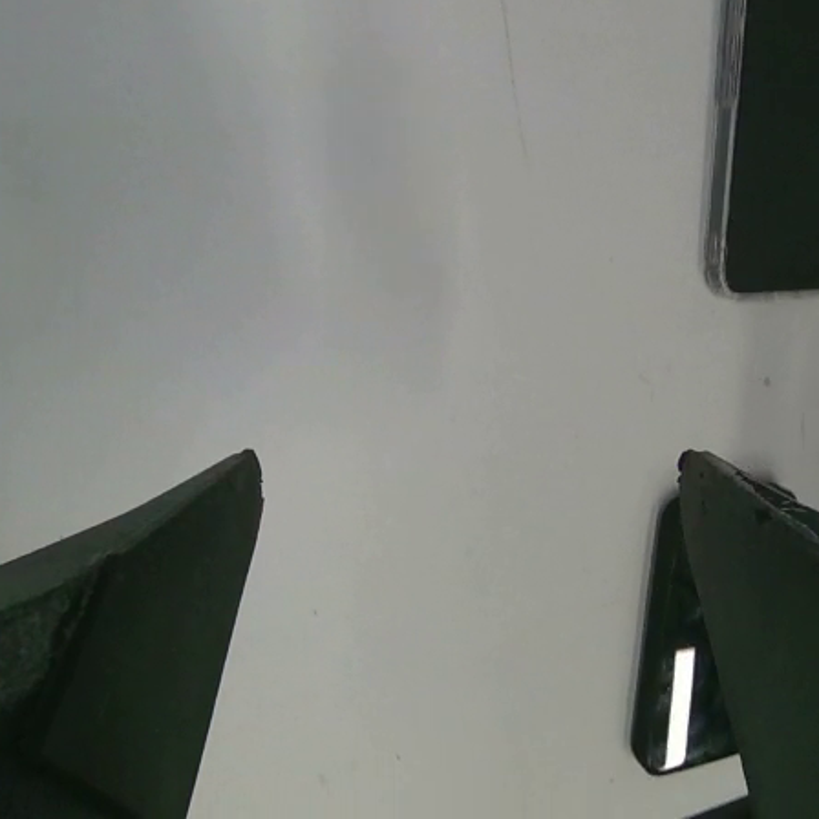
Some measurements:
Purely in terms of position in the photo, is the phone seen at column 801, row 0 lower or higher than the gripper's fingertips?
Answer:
higher
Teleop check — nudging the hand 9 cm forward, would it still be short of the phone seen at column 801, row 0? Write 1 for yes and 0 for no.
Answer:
1
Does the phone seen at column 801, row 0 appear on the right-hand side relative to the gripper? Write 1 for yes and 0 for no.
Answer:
1
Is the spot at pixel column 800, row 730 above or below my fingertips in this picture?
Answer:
below
